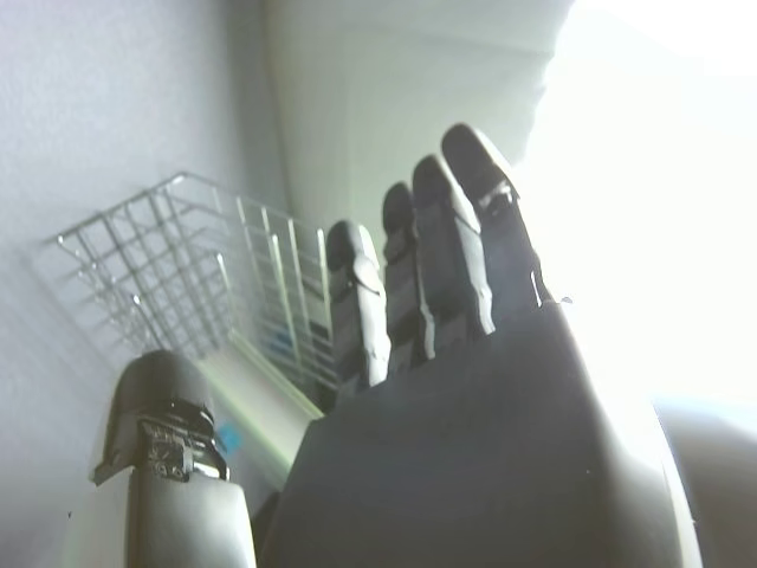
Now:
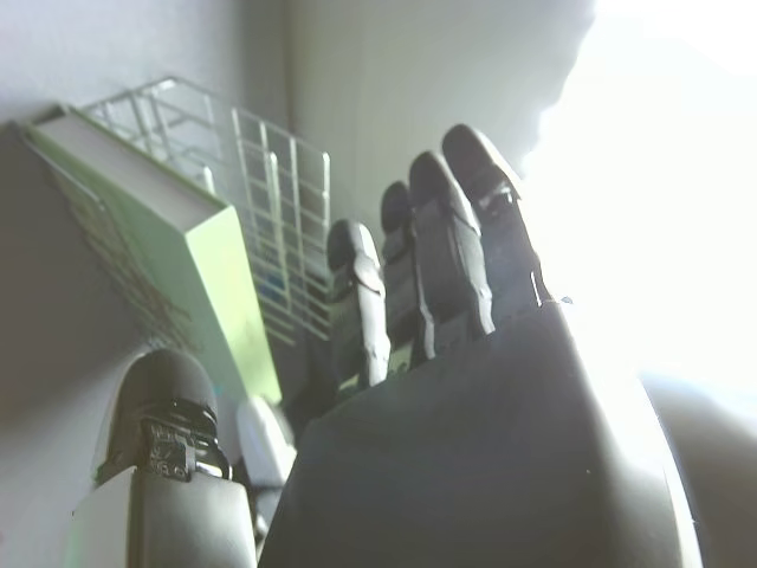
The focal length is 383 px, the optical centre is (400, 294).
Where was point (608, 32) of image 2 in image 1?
[562, 101]
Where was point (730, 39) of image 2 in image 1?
[671, 98]
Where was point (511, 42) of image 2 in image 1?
[478, 116]
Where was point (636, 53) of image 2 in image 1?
[590, 117]
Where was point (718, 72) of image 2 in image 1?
[666, 126]
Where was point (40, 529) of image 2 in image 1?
out of view
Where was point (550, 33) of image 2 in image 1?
[511, 106]
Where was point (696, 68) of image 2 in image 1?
[645, 124]
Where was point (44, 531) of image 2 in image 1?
out of view
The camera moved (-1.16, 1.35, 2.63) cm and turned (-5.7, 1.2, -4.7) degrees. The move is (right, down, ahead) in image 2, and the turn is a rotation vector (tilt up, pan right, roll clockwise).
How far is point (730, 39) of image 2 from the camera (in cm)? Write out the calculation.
Same point in image 1: (671, 98)
Lens distortion: too large to triangulate
Estimated depth ≈ 26.4 cm
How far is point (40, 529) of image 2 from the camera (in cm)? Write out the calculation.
Same point in image 1: out of view, so can't triangulate
Estimated depth ≈ 37.3 cm
